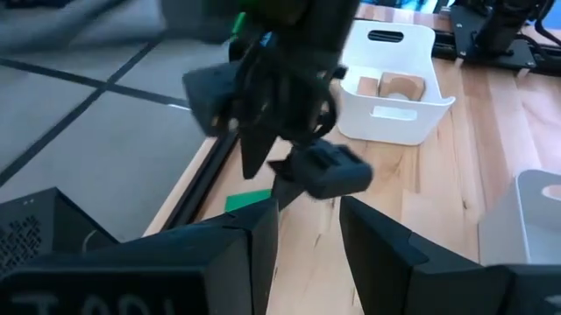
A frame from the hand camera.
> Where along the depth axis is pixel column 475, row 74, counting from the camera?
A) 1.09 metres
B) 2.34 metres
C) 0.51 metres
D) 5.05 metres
C) 0.51 metres
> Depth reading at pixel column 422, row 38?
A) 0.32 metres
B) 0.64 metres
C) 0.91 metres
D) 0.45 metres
D) 0.45 metres
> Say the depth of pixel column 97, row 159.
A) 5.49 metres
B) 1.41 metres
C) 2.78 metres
B) 1.41 metres
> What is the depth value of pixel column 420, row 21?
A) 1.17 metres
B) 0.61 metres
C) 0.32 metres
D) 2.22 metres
B) 0.61 metres
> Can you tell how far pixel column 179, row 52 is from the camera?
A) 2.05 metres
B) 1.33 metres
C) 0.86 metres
A) 2.05 metres
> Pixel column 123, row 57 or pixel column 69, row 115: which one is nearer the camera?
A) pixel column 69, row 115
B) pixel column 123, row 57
A) pixel column 69, row 115
